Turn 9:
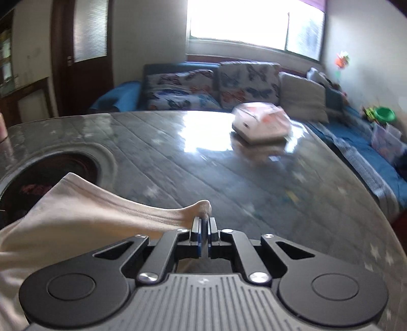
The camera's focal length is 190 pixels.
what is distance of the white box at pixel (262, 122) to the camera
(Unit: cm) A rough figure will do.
The white box at pixel (262, 122) lies at roughly 36 cm from the camera.
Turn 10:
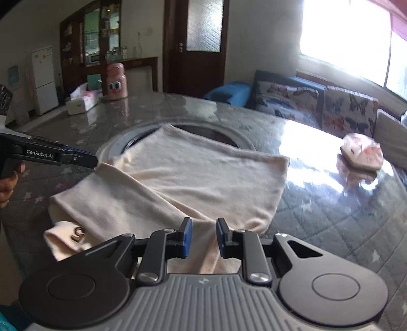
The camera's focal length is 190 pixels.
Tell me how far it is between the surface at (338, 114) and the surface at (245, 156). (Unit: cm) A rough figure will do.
Measured in 3D, the distance from the surface at (338, 114) to the surface at (245, 156) is 164 cm.
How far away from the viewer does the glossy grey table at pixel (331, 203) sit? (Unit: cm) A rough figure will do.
The glossy grey table at pixel (331, 203) sits 26 cm from the camera.
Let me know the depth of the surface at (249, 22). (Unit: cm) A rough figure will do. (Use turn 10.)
The estimated depth of the surface at (249, 22) from the camera is 146 cm.
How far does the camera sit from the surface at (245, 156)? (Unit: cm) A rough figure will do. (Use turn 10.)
The camera's distance to the surface at (245, 156) comes out to 35 cm.
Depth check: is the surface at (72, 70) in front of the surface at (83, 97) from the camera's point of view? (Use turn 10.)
No.
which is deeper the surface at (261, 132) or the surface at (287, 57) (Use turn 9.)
Looking at the surface at (261, 132) and the surface at (287, 57), the one further back is the surface at (287, 57).
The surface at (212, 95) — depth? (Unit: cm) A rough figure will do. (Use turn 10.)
The surface at (212, 95) is at a depth of 128 cm.
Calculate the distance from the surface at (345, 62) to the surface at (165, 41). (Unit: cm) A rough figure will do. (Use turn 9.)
The surface at (345, 62) and the surface at (165, 41) are 212 cm apart.
